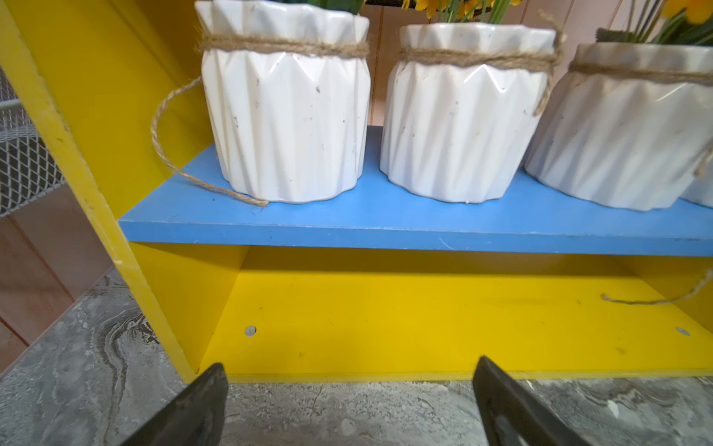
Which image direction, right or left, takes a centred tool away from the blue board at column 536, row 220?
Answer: left
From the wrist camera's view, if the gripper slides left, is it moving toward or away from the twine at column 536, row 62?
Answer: away from
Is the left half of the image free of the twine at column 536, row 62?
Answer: yes
